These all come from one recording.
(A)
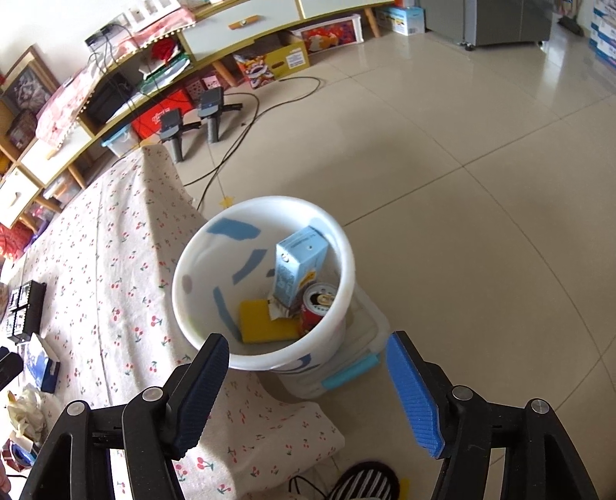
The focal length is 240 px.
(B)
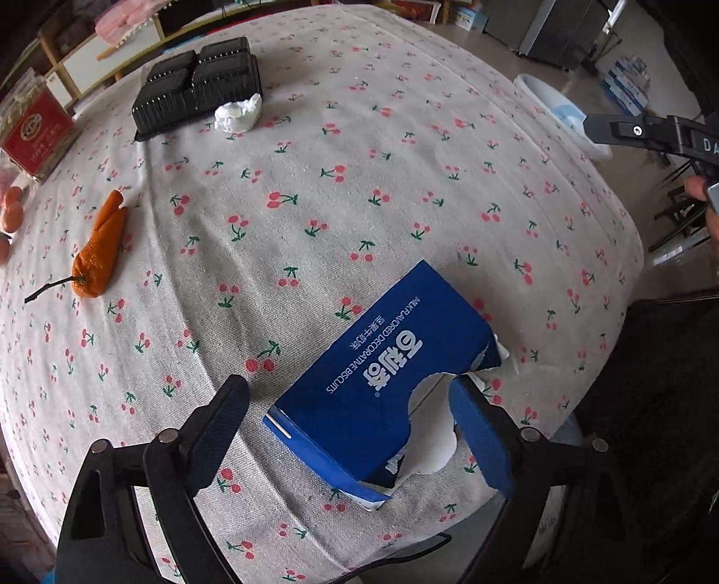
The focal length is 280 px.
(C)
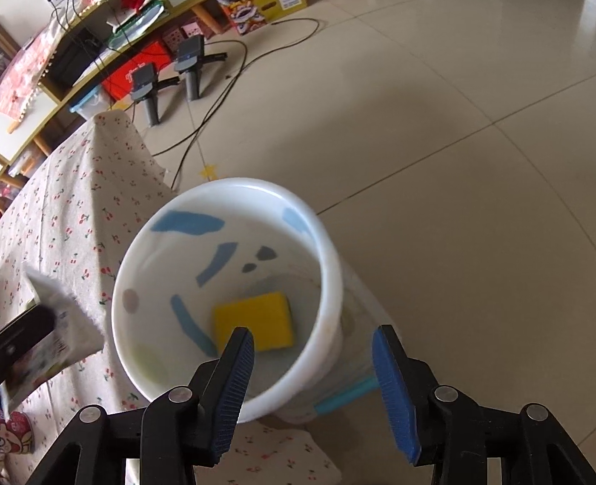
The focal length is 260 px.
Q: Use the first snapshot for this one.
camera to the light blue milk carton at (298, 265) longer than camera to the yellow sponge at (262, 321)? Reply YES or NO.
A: NO.
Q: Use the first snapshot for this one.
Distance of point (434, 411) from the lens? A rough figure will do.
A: 6cm.
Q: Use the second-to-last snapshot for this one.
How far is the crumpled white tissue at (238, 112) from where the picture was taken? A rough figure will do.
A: 15cm.
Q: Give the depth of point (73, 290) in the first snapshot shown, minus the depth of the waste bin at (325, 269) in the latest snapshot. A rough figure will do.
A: 11cm.
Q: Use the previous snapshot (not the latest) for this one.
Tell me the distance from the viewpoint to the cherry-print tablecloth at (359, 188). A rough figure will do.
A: 15cm.
